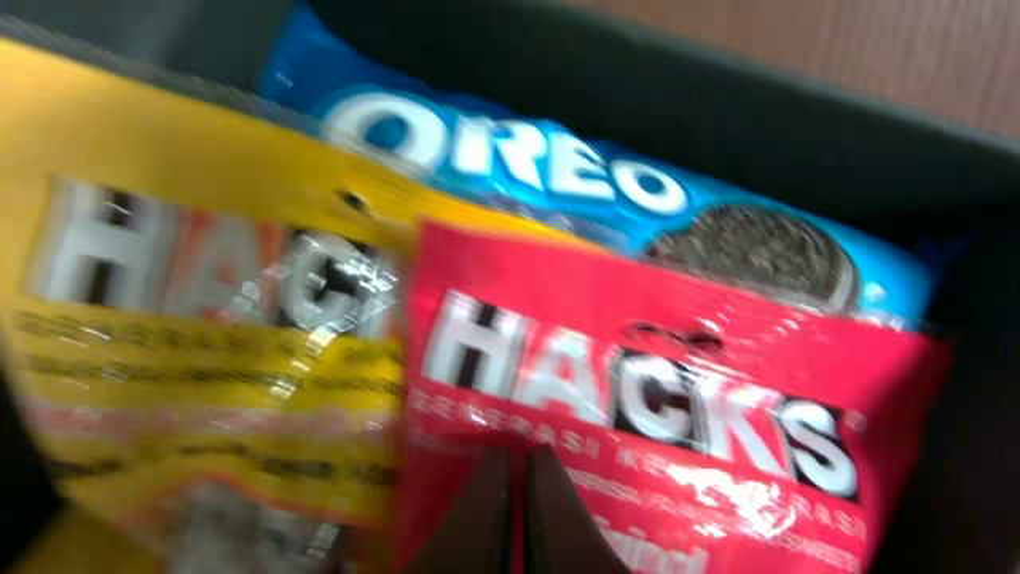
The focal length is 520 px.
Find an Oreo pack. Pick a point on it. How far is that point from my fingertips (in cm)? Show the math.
Where the fingertips would meet: pixel (508, 471), depth ~ 9.5 cm
Oreo pack: pixel (663, 214), depth ~ 11.3 cm
Ahead = object depth - fingertip depth = 11.3 - 9.5 = 1.8 cm
Right of the fingertips ~ 3.4 cm
Down from the fingertips ~ -5.0 cm
Distance = sqrt(ahead**2 + right**2 + down**2) = sqrt(1.8**2 + 3.4**2 + (-5.0)**2) = 6.3 cm
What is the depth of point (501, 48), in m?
0.12
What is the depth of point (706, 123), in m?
0.12
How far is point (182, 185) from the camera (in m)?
0.09
